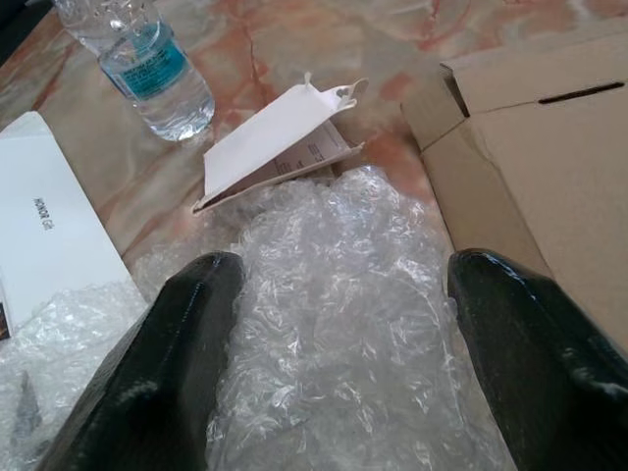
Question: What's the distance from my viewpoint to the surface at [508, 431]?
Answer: 0.067 meters.

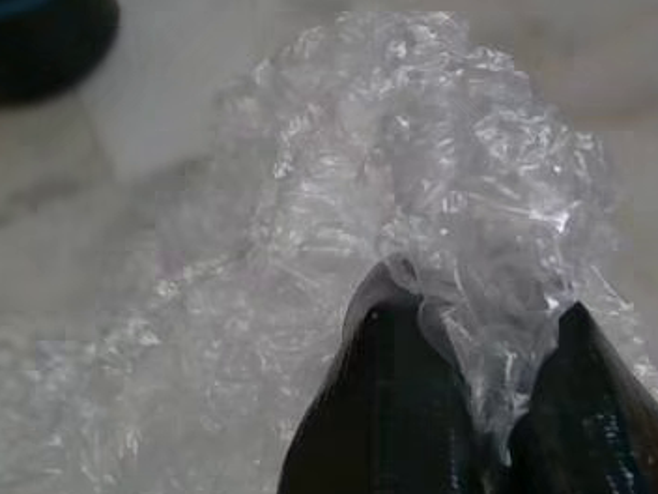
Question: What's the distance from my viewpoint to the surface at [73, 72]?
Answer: 0.948 meters.

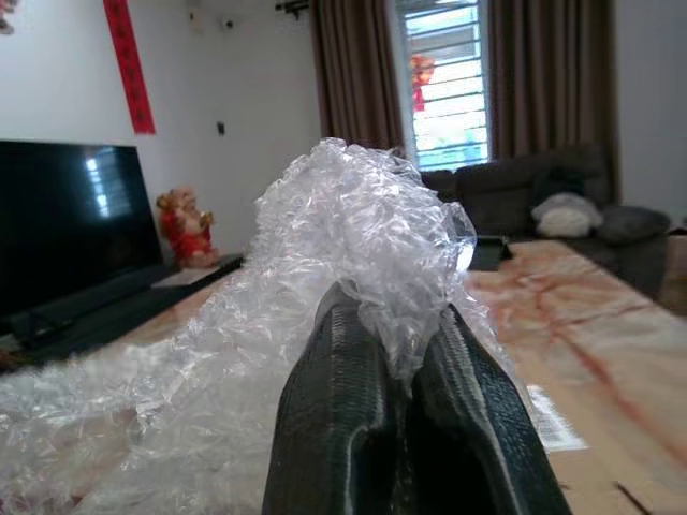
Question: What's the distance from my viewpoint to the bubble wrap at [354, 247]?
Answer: 0.083 meters.

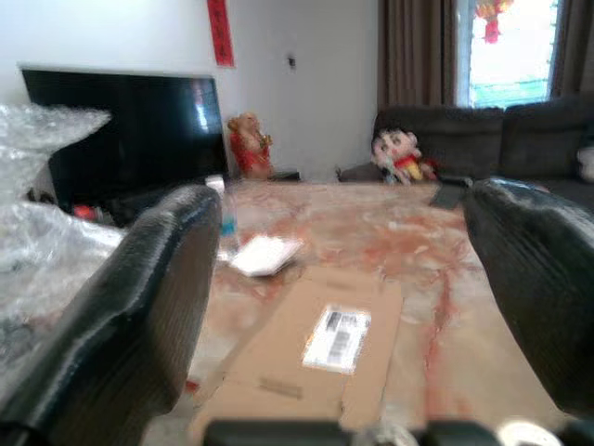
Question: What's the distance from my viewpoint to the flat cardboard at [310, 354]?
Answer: 0.361 meters.

